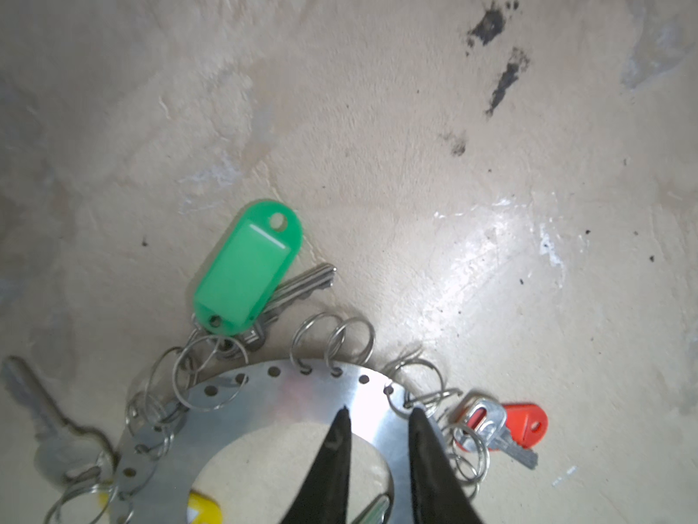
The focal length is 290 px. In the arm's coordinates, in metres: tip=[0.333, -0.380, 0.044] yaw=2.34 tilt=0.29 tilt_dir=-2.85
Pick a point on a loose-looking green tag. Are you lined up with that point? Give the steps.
Loose-looking green tag: at (261, 248)
Spot straight below the gripper: (368, 376)
Offset right in the picture ≈ -0.037 m
Offset up in the picture ≈ 0.050 m
Picture right, in the arm's axes = (cos(yaw), sin(yaw)) = (cos(2.34), sin(2.34)) = (-0.696, 0.718)
Picture up, in the arm's axes = (-sin(yaw), cos(yaw)) = (-0.718, -0.696)
Move = offset right · picture right + offset up · picture up = -0.037 · (-0.696, 0.718) + 0.050 · (-0.718, -0.696) = (-0.010, -0.061) m
New position = tip + move = (0.333, -0.380) + (-0.010, -0.061) = (0.323, -0.441) m
Length of the move = √((-0.010)² + (-0.061)²) = 0.062 m
Lined up (within 0.02 m)? 0.062 ≥ 0.02, so no
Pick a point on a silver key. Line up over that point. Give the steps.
Silver key: at (74, 453)
Spot straight below the gripper: (368, 376)
Offset right in the picture ≈ -0.111 m
Offset up in the picture ≈ -0.022 m
Picture right, in the arm's axes = (cos(yaw), sin(yaw)) = (cos(2.34), sin(2.34)) = (-0.696, 0.718)
Picture up, in the arm's axes = (-sin(yaw), cos(yaw)) = (-0.718, -0.696)
Move = offset right · picture right + offset up · picture up = -0.111 · (-0.696, 0.718) + (-0.022) · (-0.718, -0.696) = (0.093, -0.064) m
New position = tip + move = (0.333, -0.380) + (0.093, -0.064) = (0.426, -0.444) m
Length of the move = √(0.093² + (-0.064)²) = 0.113 m
Lined up before moving (within 0.02 m)? 0.113 ≥ 0.02, so no
